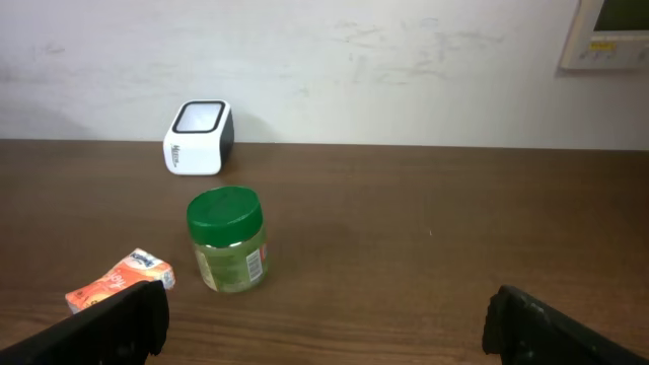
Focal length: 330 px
From the wrist camera's view, on which side of the gripper, left or right, could another object sit without sharing the jar's side?
right
Is a leftward sweep from the image centre the one that risks meeting the jar?
yes
If only the right half of the picture were kept, would the part of the snack bag at (138, 268) be cropped out?
yes
If the barcode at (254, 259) is the target, is a leftward correction in the camera view the wrong move?
no
